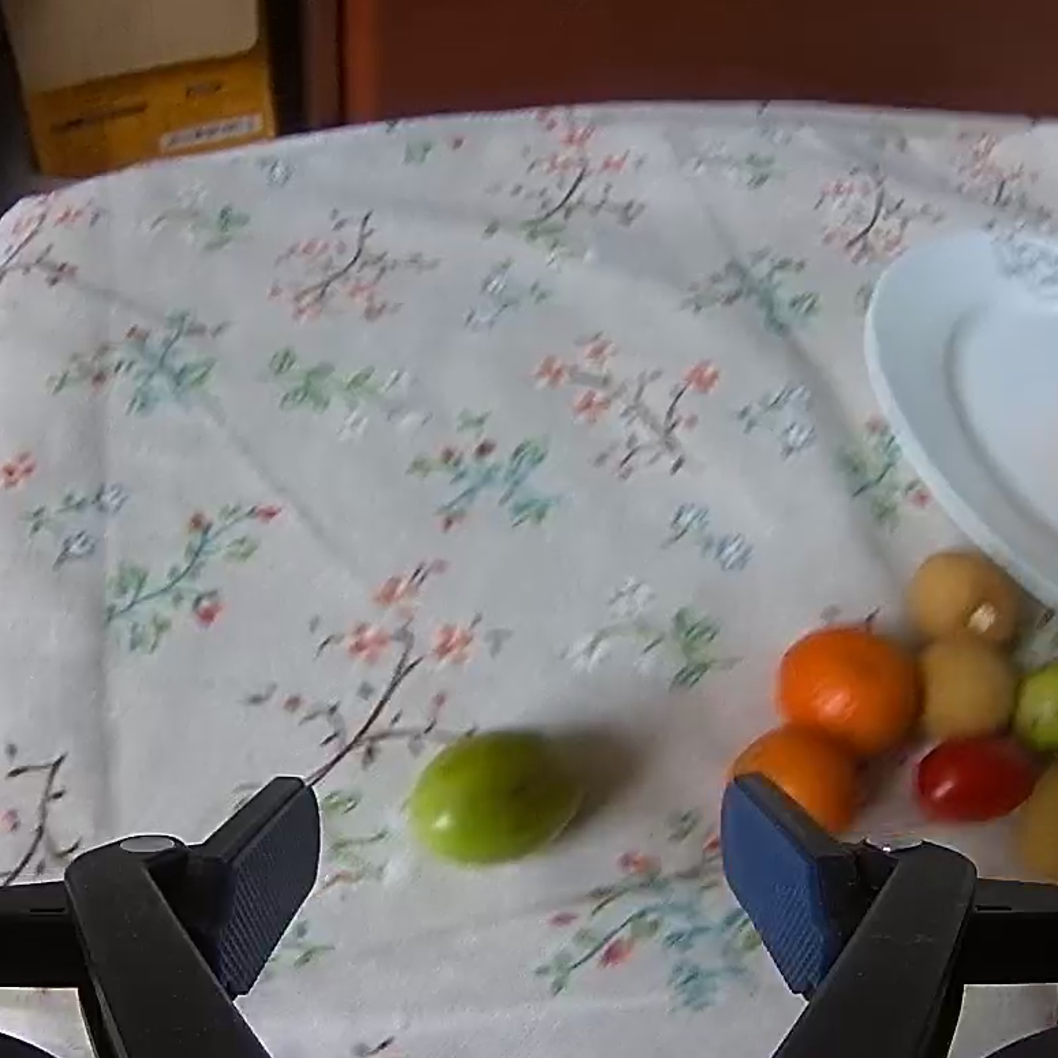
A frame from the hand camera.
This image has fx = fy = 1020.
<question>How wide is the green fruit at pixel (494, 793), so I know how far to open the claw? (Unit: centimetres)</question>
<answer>3.2 centimetres</answer>
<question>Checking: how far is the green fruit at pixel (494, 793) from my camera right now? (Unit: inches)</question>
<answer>7.7 inches</answer>
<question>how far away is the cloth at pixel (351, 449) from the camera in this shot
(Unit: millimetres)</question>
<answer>276 millimetres</answer>
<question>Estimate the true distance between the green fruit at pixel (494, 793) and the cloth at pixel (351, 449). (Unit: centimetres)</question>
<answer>11.8 centimetres</answer>
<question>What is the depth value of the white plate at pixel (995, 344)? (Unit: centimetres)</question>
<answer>32.4 centimetres</answer>
